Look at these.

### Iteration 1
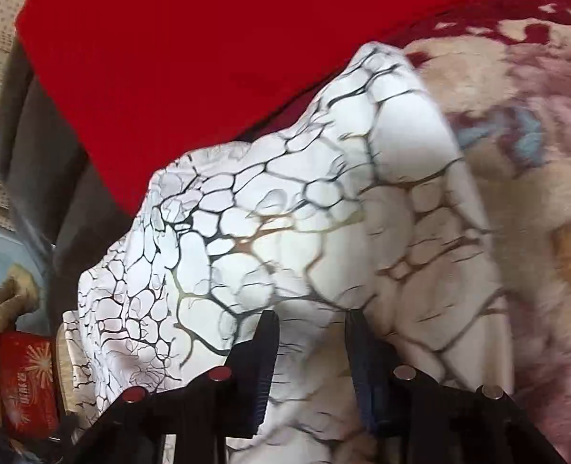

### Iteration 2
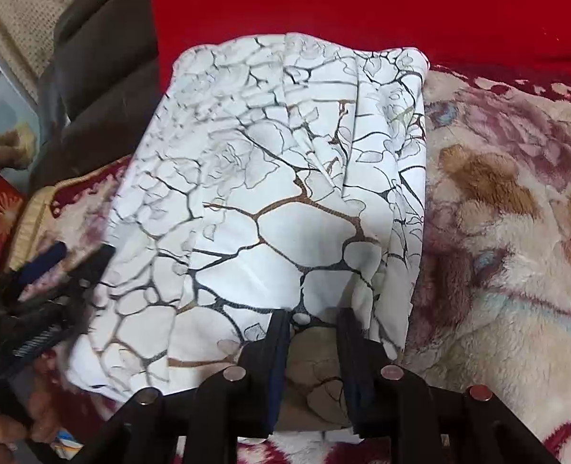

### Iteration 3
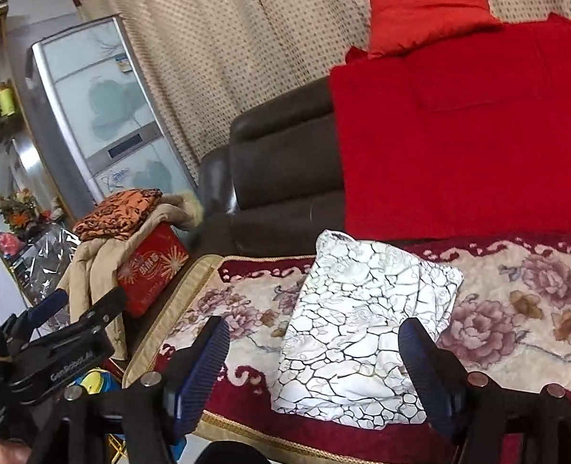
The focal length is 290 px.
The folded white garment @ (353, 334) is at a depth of 359 millimetres.
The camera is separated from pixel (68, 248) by 1026 millimetres.
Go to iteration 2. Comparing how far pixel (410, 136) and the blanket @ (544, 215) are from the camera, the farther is pixel (410, 136).
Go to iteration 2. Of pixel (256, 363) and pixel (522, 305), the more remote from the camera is pixel (522, 305).
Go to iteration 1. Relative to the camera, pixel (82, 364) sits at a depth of 287 millimetres.
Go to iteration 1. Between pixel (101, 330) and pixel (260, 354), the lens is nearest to pixel (260, 354).
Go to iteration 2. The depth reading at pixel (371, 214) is 137 millimetres.
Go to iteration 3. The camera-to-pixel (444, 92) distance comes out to 592 millimetres.
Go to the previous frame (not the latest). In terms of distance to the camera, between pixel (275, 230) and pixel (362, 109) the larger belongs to pixel (362, 109).
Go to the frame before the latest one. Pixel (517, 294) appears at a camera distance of 110 millimetres.
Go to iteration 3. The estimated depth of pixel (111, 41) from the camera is 1004 millimetres.
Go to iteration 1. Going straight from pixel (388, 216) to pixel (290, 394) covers 85 millimetres.
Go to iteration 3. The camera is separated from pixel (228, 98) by 1111 millimetres.
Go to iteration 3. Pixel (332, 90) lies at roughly 759 millimetres from the camera.
